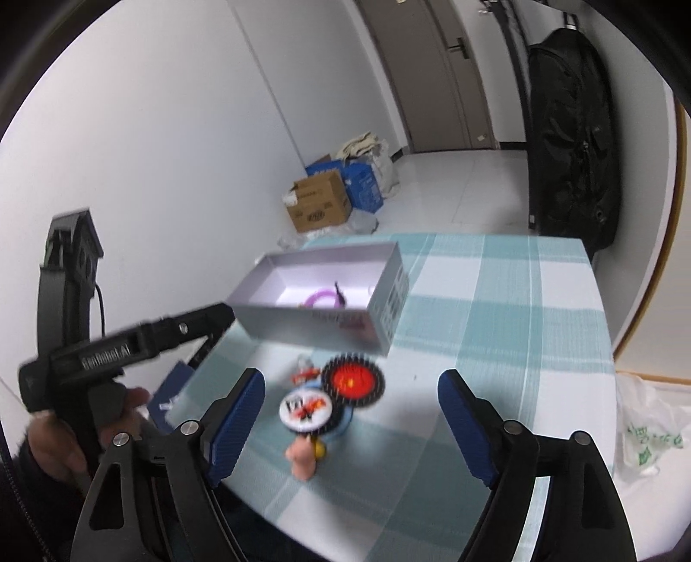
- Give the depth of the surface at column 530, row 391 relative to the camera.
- 15.9 centimetres
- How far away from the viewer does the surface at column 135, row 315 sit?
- 72.3 centimetres
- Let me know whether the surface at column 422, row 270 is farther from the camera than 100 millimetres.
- yes
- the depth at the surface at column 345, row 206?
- 118.4 centimetres
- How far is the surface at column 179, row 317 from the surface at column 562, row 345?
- 28.2 centimetres
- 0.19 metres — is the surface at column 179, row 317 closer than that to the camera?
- yes
